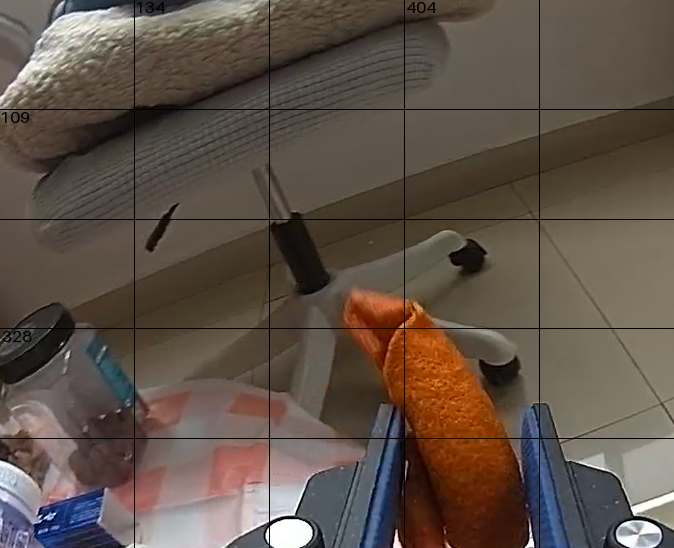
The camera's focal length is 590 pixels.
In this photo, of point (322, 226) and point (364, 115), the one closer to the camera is point (364, 115).
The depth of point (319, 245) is 138 centimeters.
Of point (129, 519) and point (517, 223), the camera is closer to point (129, 519).
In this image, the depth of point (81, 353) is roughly 50 centimeters.
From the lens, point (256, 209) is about 136 centimeters away.
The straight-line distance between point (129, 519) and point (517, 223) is 93 centimeters.
